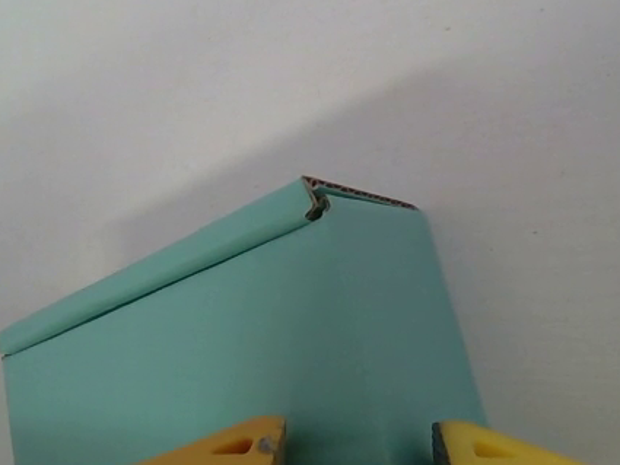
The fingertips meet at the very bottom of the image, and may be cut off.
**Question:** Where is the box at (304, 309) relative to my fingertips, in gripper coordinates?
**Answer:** left 0.4 inches, up 0.8 inches and forward 0.5 inches

